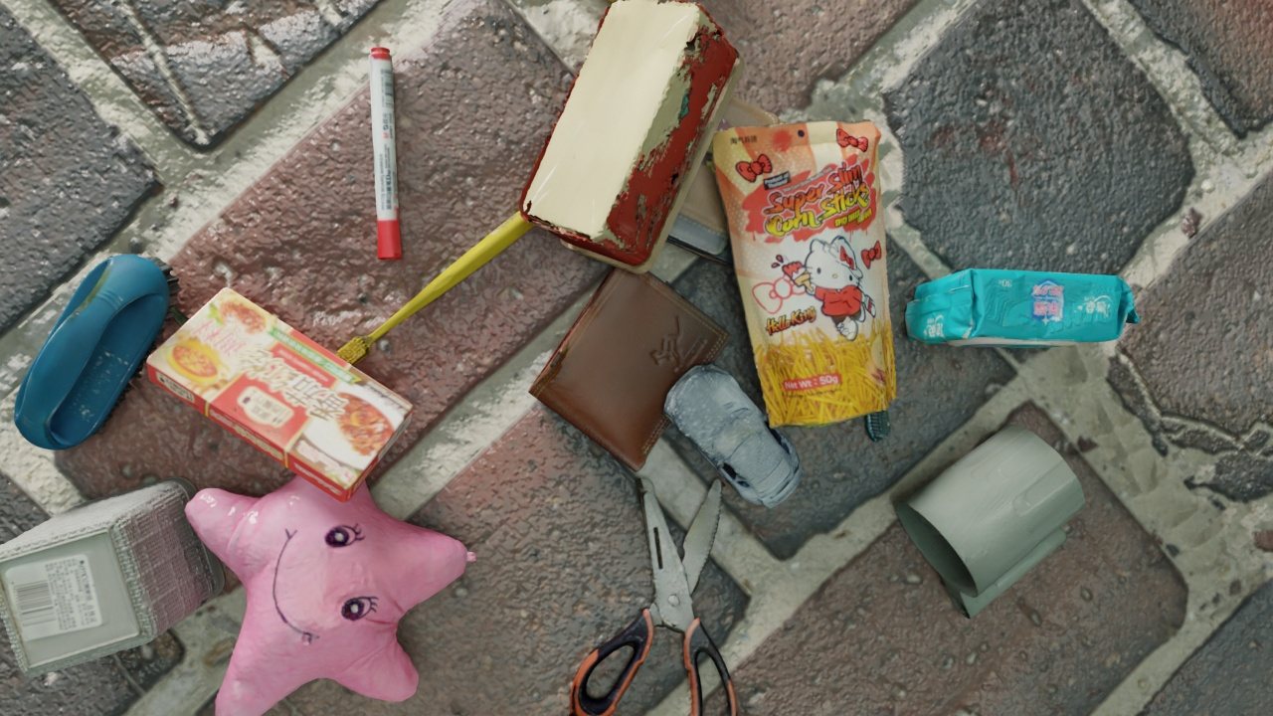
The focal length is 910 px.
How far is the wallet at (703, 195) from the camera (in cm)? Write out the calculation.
Edges: (758, 107), (697, 254)
Physical size across the line of sight ≈ 11.5 cm
Size in the image = √((758 - 697)² + (254 - 107)²) = 159 px
Depth = focal length · physical size / size in the image = 910 · 11.5 / 159 = 65.8 cm
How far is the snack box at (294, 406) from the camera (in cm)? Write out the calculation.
Edges: (179, 328), (380, 458)
Physical size across the line of sight ≈ 15.8 cm
Size in the image = √((380 - 179)² + (458 - 328)²) = 239 px
Depth = focal length · physical size / size in the image = 910 · 15.8 / 239 = 60.2 cm
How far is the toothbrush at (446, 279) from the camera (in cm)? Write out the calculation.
Edges: (343, 359), (526, 219)
Physical size across the line of sight ≈ 16.1 cm
Size in the image = √((526 - 343)² + (359 - 219)²) = 230 px
Depth = focal length · physical size / size in the image = 910 · 16.1 / 230 = 63.7 cm
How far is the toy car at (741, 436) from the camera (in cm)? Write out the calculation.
Edges: (680, 377), (790, 495)
Physical size across the line of sight ≈ 11.5 cm
Size in the image = √((790 - 680)² + (495 - 377)²) = 161 px
Depth = focal length · physical size / size in the image = 910 · 11.5 / 161 = 65.0 cm
